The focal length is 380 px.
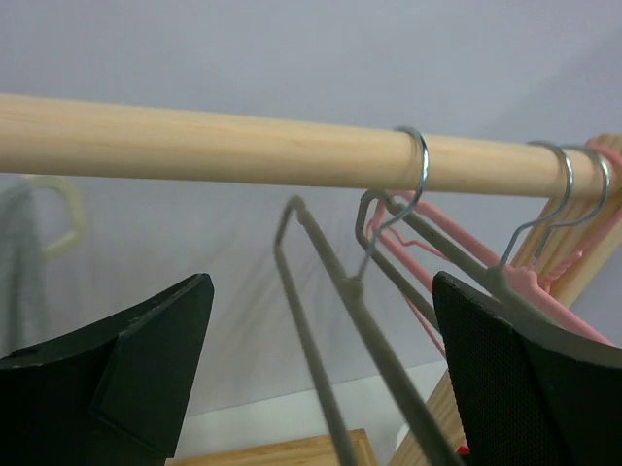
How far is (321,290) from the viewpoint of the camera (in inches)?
21.90

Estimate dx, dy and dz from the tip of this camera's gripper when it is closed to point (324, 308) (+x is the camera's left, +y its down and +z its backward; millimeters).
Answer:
(-12, 95, -434)

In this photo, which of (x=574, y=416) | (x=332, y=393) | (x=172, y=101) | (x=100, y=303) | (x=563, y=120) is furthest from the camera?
(x=332, y=393)

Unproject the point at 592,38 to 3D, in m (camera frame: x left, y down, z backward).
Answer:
(-0.341, -0.241, -0.463)

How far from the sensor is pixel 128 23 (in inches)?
11.49

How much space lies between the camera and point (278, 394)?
0.672 meters

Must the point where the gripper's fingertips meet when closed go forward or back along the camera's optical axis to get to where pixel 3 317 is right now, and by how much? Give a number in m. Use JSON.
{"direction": "forward", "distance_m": 0.096}

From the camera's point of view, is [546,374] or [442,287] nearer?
[546,374]

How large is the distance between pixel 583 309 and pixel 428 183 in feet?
2.755

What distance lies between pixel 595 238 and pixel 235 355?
19.36 inches

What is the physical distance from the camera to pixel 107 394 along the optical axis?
3.11 inches

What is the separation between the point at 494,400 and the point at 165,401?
0.291ft

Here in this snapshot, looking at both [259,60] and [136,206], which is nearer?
[259,60]

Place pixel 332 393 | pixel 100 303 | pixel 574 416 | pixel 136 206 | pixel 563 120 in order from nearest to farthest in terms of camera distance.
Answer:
pixel 574 416 < pixel 136 206 < pixel 100 303 < pixel 563 120 < pixel 332 393

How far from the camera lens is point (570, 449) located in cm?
6.8

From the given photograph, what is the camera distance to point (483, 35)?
40.9 cm

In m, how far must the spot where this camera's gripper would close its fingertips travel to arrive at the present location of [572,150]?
0.158

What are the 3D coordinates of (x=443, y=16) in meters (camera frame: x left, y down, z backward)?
(-0.129, -0.220, -0.381)

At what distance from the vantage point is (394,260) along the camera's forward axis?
584 millimetres

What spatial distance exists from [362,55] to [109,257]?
0.338 metres

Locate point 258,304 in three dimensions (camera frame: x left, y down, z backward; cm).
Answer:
(8.0, 9.8, -52.6)

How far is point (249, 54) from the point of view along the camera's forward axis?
0.337 metres

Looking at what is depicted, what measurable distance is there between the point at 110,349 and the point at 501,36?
485 mm

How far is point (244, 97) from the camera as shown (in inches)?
14.05

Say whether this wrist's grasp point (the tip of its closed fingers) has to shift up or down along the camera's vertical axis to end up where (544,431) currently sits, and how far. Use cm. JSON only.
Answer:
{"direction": "down", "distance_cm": 1.9}

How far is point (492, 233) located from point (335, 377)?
380 millimetres

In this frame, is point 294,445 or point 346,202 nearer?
point 346,202
